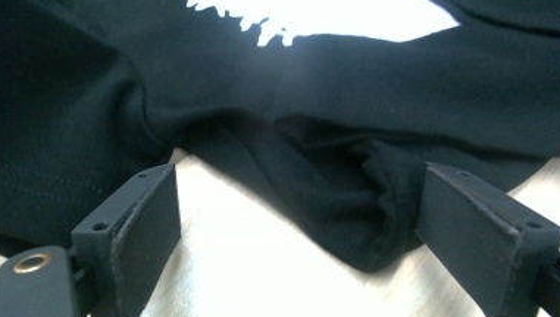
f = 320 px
[request] What's the length of the vector from the surface at x=469, y=314 to the surface at x=494, y=175?
[reply] 4.3 centimetres
[request] What's the camera depth reading for the surface at x=11, y=191?
[reply] 8.5 centimetres
[request] Could you estimate how far the surface at x=469, y=314 is from the camera?
[reply] 9.8 centimetres
[request] Is the surface at x=493, y=276 farther from the camera than the surface at x=494, y=175? Yes or no?
[reply] no
[request] Which is closer to where the photo was taken from, the surface at x=487, y=49 or the surface at x=526, y=104?
[reply] the surface at x=526, y=104
